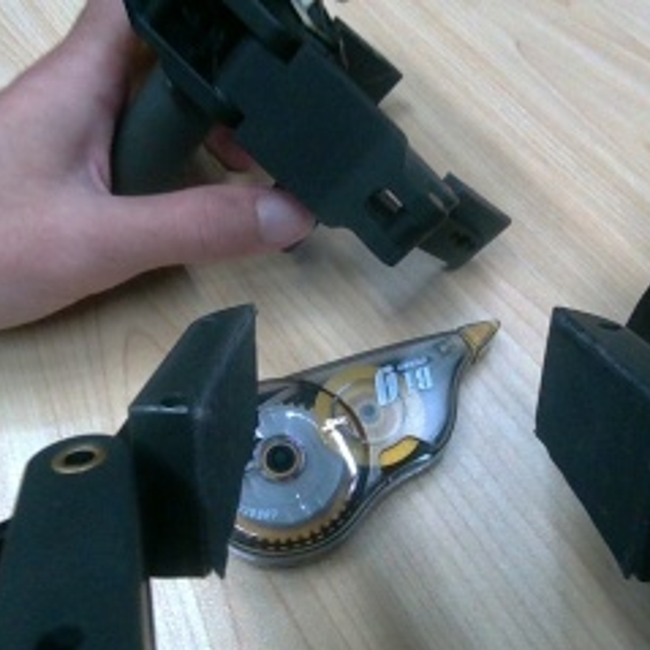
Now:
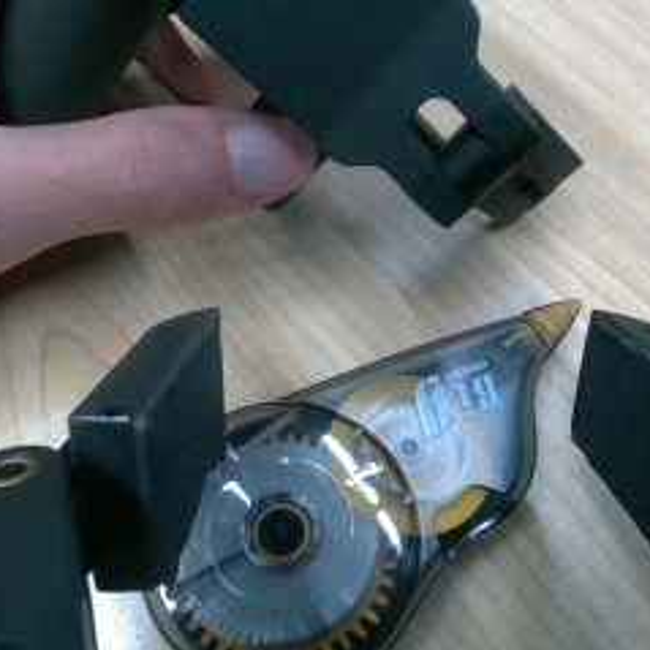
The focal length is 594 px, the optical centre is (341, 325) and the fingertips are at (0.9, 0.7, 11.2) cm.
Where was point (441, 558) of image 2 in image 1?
[383, 481]
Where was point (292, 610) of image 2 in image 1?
[284, 506]
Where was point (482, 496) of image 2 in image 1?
[414, 444]
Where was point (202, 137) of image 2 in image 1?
[242, 205]
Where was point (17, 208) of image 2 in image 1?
[127, 247]
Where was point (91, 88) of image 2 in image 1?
[171, 171]
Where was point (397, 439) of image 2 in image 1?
[361, 405]
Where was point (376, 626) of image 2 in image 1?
[337, 521]
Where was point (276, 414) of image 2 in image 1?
[281, 387]
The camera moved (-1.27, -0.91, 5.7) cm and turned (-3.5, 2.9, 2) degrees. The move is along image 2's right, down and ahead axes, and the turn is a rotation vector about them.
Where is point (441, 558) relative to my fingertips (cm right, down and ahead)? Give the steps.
In image 1: (383, 481)
Lens distortion: small
With the camera's turn undone = (383, 481) rotated by (3.5, -2.9, -2) degrees = (357, 441)
Shift in y = 441 − 558 = -117 px
Pixels from centre = 441 − 325 = 116 px
Depth = (focal length × move down − pixels from centre × move ahead) / shift = (594 × (-0.91) − 116 × 5.7) / (-117) = (-540.54 − 661.2) / (-117) = -1201.74 / (-117) = 10.3 cm
Right of the camera = (x − centre x) × depth / focal length = (441 − 341) × 10.3 / 594 = 1.7 cm
Down from the camera = (y − centre y) × depth / focal length = (558 − 325) × 10.3 / 594 = 4.0 cm
From the fingertips = (right, down, depth) − fingertips = (1.7, 4.0, 10.3) − (0.9, 0.7, 11.2) = (0.8, 3.3, -0.9) cm
Between the fingers? no
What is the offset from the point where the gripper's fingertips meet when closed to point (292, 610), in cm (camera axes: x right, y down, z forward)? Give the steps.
In image 1: (284, 506)
Lens distortion: small
With the camera's turn undone = (284, 506) rotated by (3.5, -2.9, -2) degrees = (260, 470)
Shift in y = 470 − 610 = -140 px
Pixels from centre = 470 − 325 = 145 px
Depth = (focal length × move down − pixels from centre × move ahead) / shift = (594 × (-0.91) − 145 × 5.7) / (-140) = (-540.54 − 826.5) / (-140) = -1367.04 / (-140) = 9.8 cm
Right of the camera = (x − centre x) × depth / focal length = (292 − 341) × 9.8 / 594 = -0.8 cm
Down from the camera = (y − centre y) × depth / focal length = (610 − 325) × 9.8 / 594 = 4.7 cm
From the fingertips = (right, down, depth) − fingertips = (-0.8, 4.7, 9.8) − (0.9, 0.7, 11.2) = (-1.7, 4.0, -1.4) cm
Between the fingers? no
